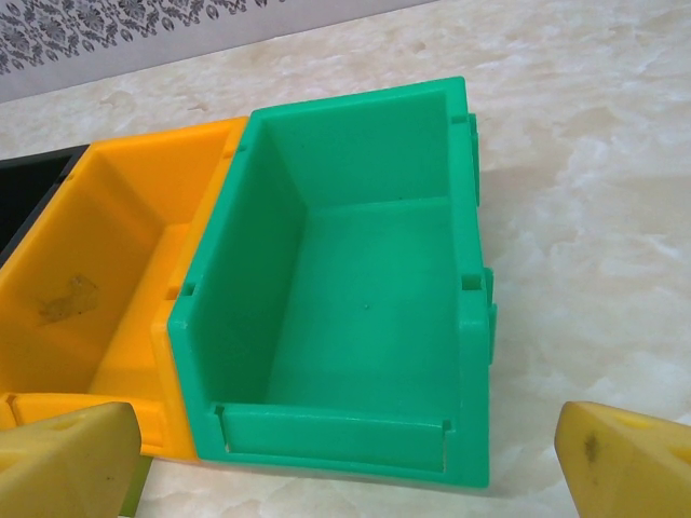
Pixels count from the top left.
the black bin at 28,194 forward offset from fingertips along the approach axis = 247 mm
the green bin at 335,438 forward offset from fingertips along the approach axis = 49 mm
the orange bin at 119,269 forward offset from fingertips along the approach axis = 189 mm
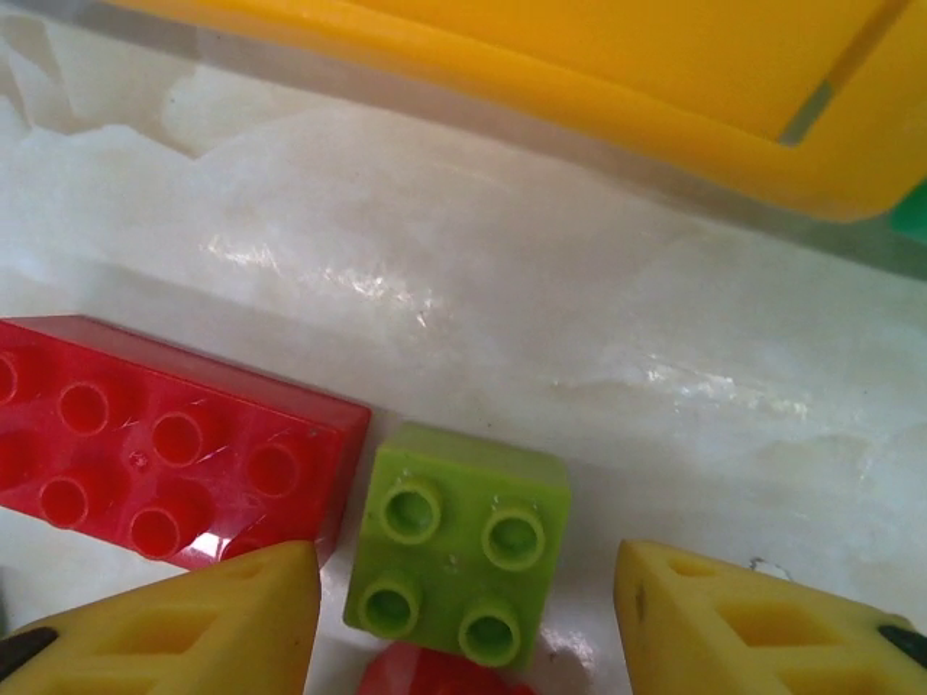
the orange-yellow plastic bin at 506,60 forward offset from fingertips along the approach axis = 9 mm
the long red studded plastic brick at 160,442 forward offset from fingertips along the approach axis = 7 mm
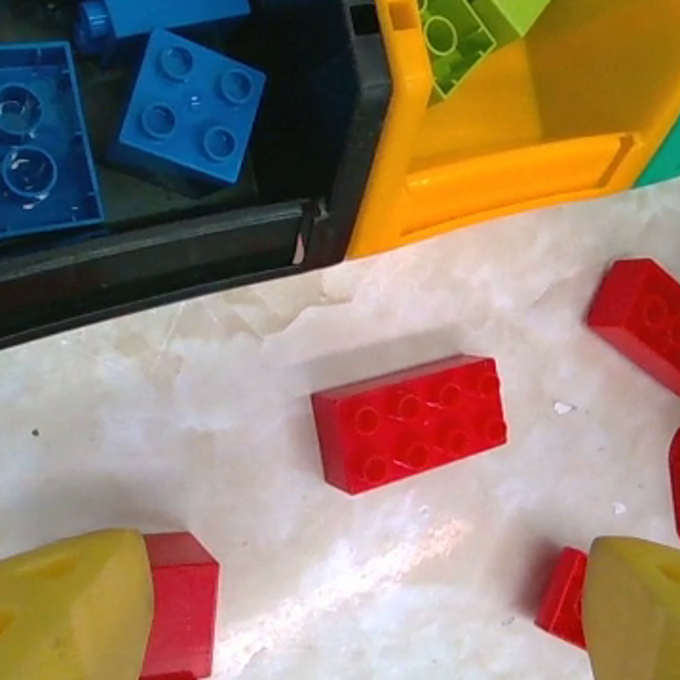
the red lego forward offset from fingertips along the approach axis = 135 mm
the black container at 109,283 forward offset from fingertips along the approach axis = 102 mm
